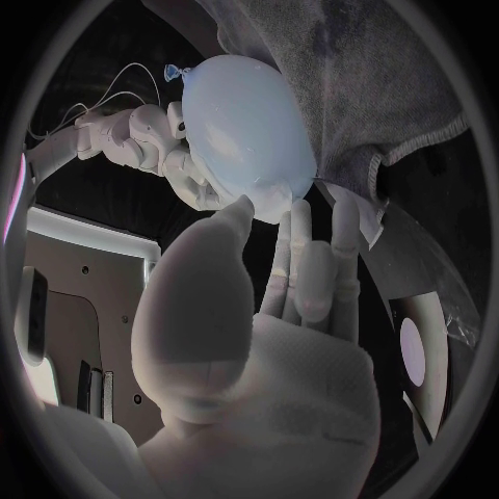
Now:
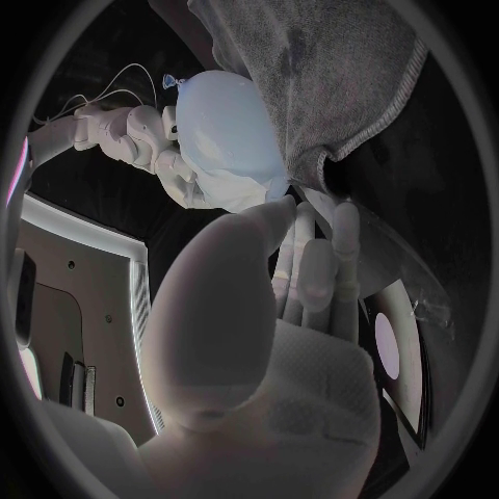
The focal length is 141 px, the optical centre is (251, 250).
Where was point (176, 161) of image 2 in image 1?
[185, 162]
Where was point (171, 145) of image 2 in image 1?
[179, 144]
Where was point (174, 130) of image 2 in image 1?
[181, 127]
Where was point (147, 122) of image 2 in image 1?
[151, 122]
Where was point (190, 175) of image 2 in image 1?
[203, 177]
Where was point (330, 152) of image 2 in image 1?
[382, 154]
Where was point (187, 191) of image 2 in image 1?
[199, 193]
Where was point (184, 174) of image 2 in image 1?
[195, 175]
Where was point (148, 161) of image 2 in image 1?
[155, 164]
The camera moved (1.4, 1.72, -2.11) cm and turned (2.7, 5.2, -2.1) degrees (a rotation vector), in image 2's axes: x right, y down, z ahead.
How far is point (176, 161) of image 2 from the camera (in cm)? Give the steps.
In image 1: (185, 162)
Lens distortion: too large to triangulate
Estimated depth: about 20.7 cm
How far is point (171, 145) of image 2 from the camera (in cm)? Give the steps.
In image 1: (179, 144)
Lens distortion: too large to triangulate
Estimated depth: about 23.1 cm
